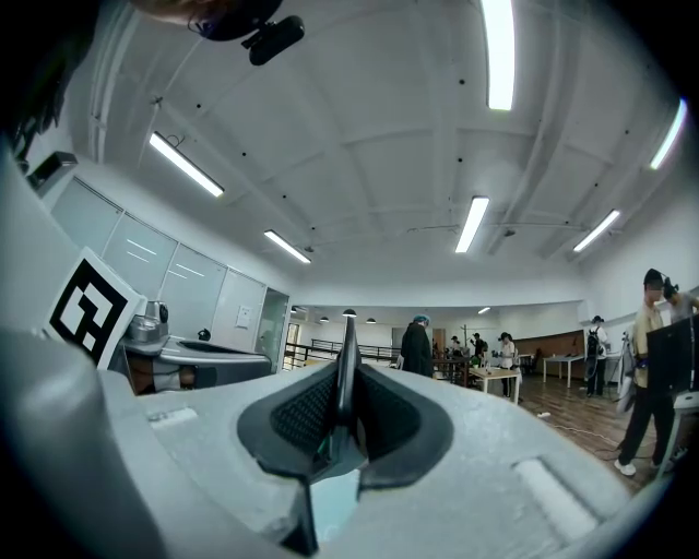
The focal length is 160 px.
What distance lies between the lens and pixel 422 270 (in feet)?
12.307

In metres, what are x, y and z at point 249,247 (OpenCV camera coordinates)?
(-2.306, -0.745, 3.313)

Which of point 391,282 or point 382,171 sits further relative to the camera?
point 391,282

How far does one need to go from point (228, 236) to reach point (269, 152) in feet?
6.099

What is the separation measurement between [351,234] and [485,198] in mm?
2798

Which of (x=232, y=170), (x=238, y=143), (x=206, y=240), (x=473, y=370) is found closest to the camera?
(x=238, y=143)

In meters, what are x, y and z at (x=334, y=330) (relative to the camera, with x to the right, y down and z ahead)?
(-0.668, 1.941, 6.191)

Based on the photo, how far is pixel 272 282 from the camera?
12.820ft

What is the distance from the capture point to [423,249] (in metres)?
3.865

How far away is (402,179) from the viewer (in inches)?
89.50

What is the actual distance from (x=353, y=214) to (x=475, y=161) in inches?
89.42

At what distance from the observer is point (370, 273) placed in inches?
164.17

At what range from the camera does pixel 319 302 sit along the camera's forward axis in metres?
4.351

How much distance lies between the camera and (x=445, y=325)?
601.8cm

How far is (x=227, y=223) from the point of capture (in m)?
2.792

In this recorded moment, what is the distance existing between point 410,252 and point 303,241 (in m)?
2.719

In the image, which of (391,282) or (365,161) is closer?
(365,161)

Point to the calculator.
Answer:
(344, 365)
